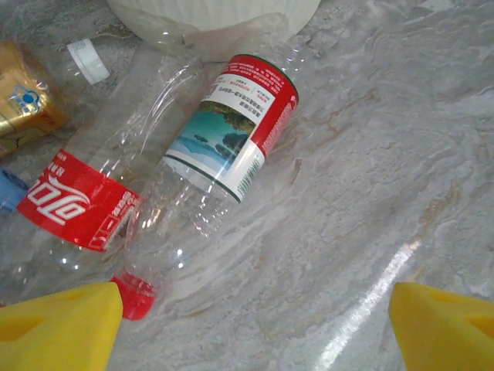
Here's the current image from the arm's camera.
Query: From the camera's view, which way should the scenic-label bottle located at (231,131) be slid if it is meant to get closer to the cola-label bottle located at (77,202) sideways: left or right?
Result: Left.
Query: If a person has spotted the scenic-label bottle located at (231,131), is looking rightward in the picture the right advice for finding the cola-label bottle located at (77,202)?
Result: No.
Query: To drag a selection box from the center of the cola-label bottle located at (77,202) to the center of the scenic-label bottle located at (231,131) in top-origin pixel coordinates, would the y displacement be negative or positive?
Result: Negative.
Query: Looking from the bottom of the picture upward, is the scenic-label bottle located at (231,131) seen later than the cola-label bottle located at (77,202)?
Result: Yes.
